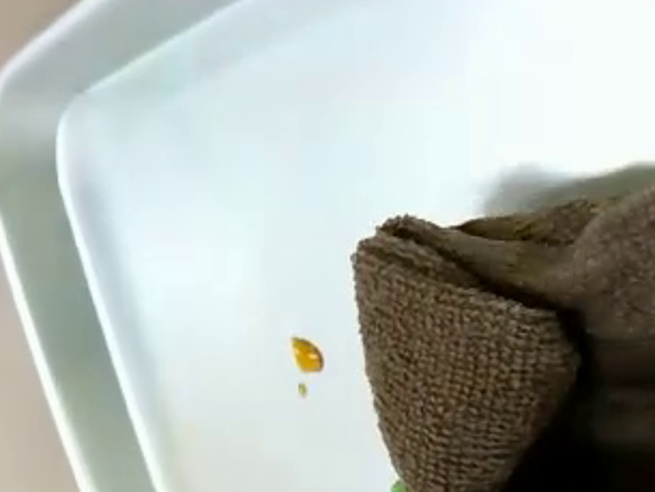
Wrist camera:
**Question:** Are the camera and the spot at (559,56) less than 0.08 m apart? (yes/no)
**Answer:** No.

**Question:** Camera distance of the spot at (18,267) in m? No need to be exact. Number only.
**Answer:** 0.28

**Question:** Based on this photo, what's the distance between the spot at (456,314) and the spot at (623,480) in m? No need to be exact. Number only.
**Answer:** 0.04

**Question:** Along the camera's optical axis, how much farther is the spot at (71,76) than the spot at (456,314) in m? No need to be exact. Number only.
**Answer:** 0.13

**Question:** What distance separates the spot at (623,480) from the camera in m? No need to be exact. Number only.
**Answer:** 0.13

